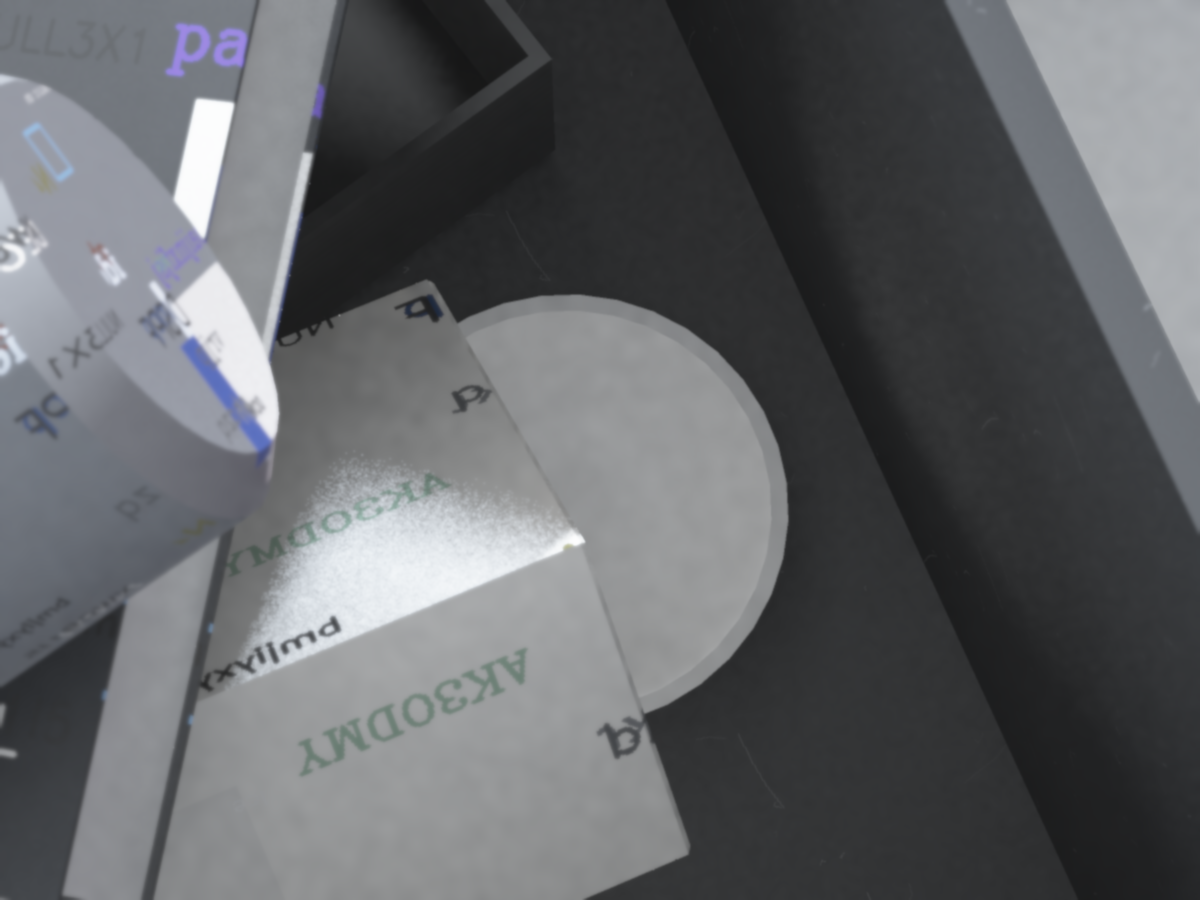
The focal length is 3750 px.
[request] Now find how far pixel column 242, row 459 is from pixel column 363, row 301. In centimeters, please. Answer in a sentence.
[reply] Pixel column 363, row 301 and pixel column 242, row 459 are 24.3 centimeters apart.
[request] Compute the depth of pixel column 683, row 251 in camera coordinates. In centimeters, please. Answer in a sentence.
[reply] Seen from the camera, pixel column 683, row 251 lies at a depth of 71.5 centimeters.
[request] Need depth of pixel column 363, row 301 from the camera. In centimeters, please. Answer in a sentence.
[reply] The distance between the lens and pixel column 363, row 301 is 71.3 centimeters.
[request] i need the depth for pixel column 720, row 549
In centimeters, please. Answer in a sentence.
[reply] Judging by eye, pixel column 720, row 549 is 69.2 centimeters from the camera.
